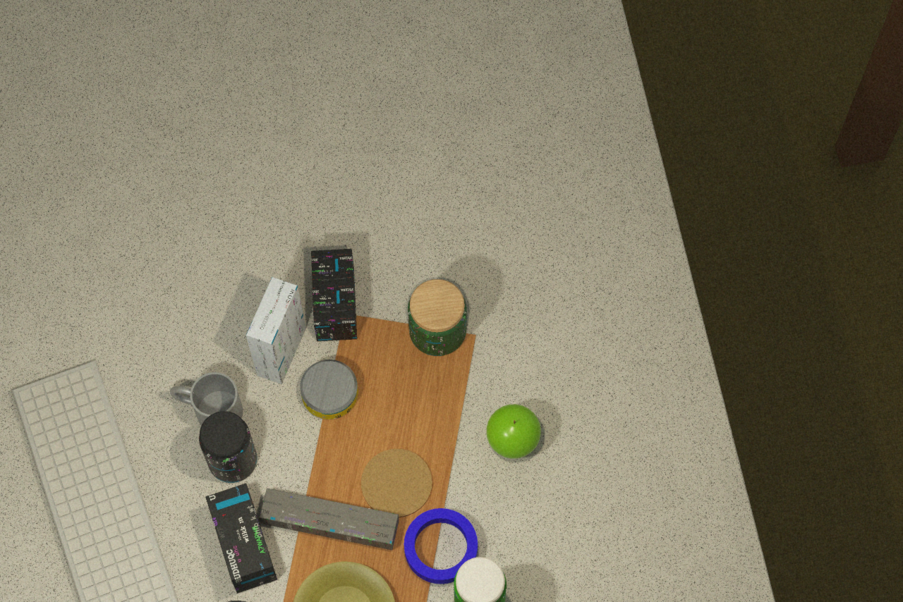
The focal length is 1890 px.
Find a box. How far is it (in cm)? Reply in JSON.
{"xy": [276, 330], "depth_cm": 268.5}
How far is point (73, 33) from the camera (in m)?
3.07
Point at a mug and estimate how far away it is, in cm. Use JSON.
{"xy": [210, 395], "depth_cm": 282.1}
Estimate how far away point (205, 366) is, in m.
2.84
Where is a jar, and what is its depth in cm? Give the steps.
Position in the image: (228, 447)
Endpoints: (203, 454), (251, 439)
Size in pixels = sqrt((251 - 203)^2 + (454 - 439)^2) = 50 px
Real size ≈ 7.0 cm
Distance from the camera = focal length * real size / size in pixels = 1890 * 7.0 / 50 = 264.6 cm
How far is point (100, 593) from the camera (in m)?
2.69
